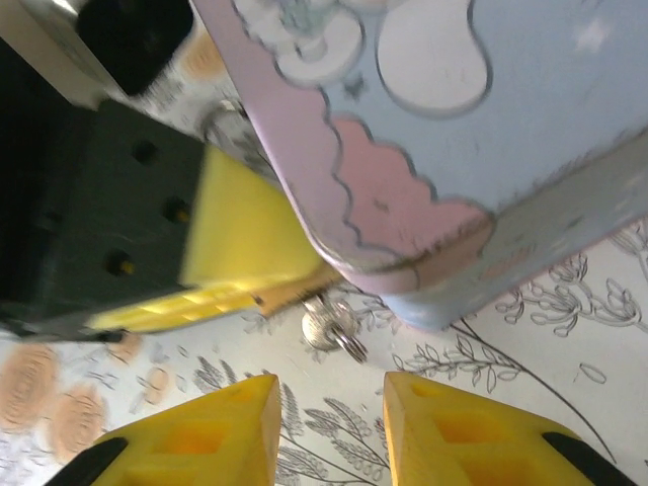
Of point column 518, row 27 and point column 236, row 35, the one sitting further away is point column 236, row 35.
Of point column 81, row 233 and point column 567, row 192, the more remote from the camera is point column 81, row 233.
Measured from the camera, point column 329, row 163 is 75 millimeters away.
